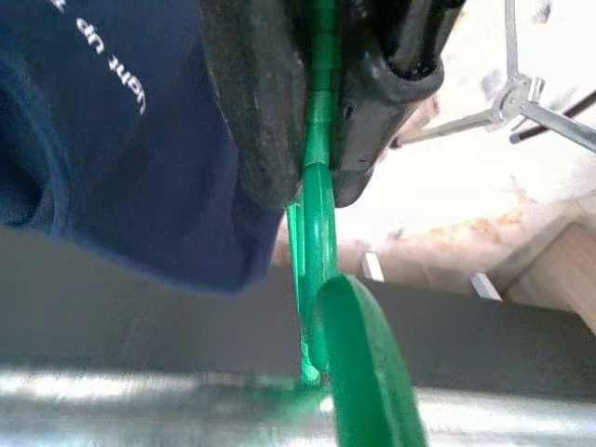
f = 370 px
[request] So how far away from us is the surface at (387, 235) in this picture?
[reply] about 106.7 centimetres
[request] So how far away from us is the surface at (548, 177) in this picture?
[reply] about 96.9 centimetres
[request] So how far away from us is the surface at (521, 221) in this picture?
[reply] about 105.9 centimetres
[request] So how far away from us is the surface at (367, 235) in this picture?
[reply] about 106.3 centimetres
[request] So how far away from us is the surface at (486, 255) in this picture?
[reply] about 114.1 centimetres
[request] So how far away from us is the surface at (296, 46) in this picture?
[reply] about 5.4 centimetres
